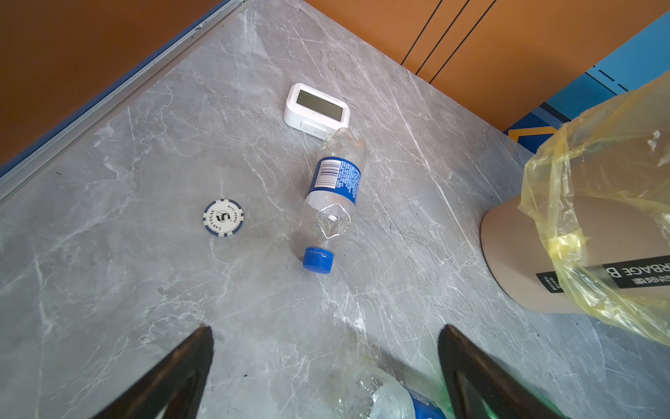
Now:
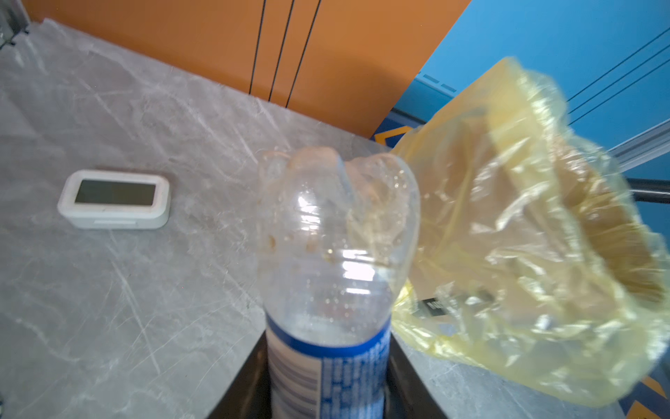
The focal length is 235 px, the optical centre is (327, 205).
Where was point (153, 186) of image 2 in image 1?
[341, 109]
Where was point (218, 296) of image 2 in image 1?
[370, 209]
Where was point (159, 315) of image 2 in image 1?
hidden
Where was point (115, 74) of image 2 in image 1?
[313, 28]
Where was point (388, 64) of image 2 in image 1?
[559, 53]
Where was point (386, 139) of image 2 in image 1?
[520, 137]
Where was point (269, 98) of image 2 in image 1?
[417, 73]
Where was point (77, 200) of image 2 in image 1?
[297, 101]
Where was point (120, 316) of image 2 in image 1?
[307, 194]
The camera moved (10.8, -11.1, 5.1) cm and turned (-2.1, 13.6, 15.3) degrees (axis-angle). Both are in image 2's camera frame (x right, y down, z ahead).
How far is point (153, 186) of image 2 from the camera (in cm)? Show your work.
Match in image 1: (341, 109)
Lens distortion: small
With the camera's turn undone = (341, 109) rotated by (2.1, -13.6, -15.3) degrees = (257, 103)
Shift in x = 257 - 153 = 104 px
Pixels from centre = 257 - 327 = -70 px
Depth = (focal length × move right - pixels from centre × move ahead) / shift = (235 × 10.8 - (-70) × 5.1) / 104 = (2538 - (-357)) / 104 = 2895 / 104 = 27.8 cm
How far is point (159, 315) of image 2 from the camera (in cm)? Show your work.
Match in image 1: hidden, so can't triangulate
Depth ≈ 24.6 cm
